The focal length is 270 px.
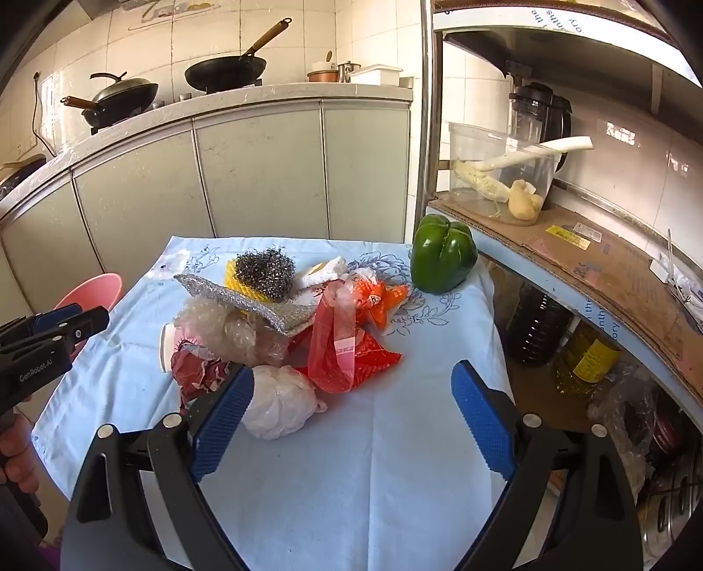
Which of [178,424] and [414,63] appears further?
[414,63]

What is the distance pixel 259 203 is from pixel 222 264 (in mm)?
471

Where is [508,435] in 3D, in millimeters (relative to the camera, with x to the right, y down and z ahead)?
(46, 43, 62)

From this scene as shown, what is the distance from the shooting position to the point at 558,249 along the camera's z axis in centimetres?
33.3

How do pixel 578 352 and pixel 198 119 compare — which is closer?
pixel 578 352

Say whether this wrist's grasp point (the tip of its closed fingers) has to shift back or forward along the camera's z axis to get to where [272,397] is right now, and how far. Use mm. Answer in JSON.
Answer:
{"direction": "forward", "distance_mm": 32}

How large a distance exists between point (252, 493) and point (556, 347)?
751 mm

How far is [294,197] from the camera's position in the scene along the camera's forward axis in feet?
2.72

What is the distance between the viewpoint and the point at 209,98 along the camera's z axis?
0.51m

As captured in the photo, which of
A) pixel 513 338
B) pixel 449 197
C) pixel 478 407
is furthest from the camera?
pixel 513 338

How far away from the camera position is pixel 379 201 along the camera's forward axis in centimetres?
102.6

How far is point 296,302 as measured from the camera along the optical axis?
276mm

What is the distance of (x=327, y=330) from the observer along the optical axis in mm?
207

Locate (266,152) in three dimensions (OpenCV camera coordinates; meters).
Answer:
(-0.255, -0.407, 0.699)

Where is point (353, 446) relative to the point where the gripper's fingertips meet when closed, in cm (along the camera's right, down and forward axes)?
(-0.1, 8.0, 4.8)

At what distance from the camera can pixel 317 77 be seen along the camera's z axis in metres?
0.97

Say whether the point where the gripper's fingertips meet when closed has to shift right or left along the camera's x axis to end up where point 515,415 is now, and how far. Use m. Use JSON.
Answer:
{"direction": "right", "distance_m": 0.052}

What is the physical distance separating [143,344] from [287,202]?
0.67 meters

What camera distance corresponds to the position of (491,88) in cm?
56.2

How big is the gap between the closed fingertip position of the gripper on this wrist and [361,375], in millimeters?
97

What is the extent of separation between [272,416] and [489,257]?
1.300 feet

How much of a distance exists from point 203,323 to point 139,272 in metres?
0.71

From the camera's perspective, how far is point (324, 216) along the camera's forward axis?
929 millimetres

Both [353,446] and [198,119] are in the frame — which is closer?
[353,446]

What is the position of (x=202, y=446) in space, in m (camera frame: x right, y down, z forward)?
(-0.045, 0.046, 0.061)

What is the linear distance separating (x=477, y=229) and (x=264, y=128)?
64.0 cm

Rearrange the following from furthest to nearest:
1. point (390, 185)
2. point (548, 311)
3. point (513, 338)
point (390, 185) → point (513, 338) → point (548, 311)
